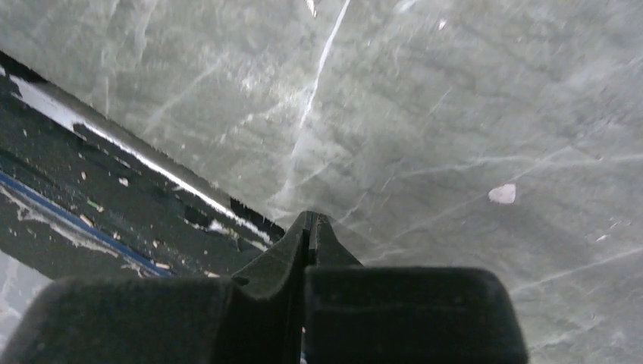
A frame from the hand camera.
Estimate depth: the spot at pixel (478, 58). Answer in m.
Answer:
Approximately 0.113 m.
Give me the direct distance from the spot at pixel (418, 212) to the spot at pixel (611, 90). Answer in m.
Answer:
Approximately 0.078 m.
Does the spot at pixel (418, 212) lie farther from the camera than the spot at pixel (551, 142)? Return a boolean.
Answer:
True
